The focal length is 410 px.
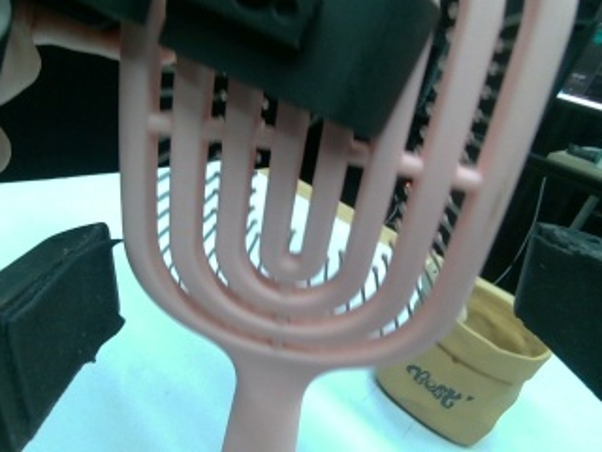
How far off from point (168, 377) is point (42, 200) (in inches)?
9.60

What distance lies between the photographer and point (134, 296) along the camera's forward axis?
294 millimetres

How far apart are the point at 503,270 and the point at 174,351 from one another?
5.367 feet

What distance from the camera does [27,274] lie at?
75 mm

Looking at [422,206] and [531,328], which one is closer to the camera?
[422,206]

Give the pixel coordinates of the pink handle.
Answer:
(264,403)

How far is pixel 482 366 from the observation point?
0.230 metres

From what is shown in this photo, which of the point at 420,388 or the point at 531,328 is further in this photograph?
the point at 420,388

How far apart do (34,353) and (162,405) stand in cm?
17.3

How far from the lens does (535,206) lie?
5.054 ft

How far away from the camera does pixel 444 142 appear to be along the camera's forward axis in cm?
6.2

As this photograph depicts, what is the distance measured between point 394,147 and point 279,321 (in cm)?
4.7

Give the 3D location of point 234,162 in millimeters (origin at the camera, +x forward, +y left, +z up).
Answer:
(66, 11, 10)

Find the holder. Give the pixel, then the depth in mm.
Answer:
[465,387], 238 mm

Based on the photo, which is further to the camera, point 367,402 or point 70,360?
point 367,402

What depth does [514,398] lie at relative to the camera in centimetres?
24.7

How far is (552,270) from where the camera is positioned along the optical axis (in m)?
0.098

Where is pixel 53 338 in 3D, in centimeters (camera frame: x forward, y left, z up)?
(7.6, 4.8, -2.2)

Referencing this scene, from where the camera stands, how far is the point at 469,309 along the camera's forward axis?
0.286 metres
